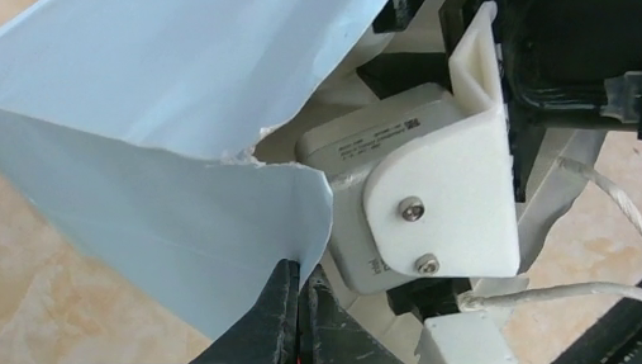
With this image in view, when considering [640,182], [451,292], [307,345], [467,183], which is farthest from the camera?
[640,182]

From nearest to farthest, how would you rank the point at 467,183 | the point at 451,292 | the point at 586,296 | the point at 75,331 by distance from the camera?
1. the point at 467,183
2. the point at 451,292
3. the point at 75,331
4. the point at 586,296

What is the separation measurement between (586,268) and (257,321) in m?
0.41

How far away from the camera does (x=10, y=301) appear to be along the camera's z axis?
0.31 m

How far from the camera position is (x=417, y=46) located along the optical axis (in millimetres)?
176

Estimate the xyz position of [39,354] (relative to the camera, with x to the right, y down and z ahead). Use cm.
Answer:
(-16.5, 10.1, 31.0)

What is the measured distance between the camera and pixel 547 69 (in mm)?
166

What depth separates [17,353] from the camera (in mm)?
306

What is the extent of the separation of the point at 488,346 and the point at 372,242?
0.04 meters

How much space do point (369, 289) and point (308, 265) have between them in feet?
0.07

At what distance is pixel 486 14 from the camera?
0.481 feet

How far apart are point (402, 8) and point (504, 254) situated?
71 millimetres

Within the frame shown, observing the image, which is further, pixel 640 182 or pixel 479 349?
pixel 640 182

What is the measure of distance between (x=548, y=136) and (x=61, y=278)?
282mm

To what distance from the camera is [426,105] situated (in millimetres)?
132

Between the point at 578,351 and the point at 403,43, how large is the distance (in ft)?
1.12

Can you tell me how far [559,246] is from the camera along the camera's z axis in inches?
17.40

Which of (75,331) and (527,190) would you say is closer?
(527,190)

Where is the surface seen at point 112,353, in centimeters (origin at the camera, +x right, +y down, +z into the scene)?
(-12.7, 10.3, 32.1)

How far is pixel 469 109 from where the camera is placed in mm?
124

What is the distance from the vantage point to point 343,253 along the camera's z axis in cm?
13.1

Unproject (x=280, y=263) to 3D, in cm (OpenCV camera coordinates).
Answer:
(-1.0, 2.0, 13.6)

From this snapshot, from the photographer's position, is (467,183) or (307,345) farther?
(467,183)
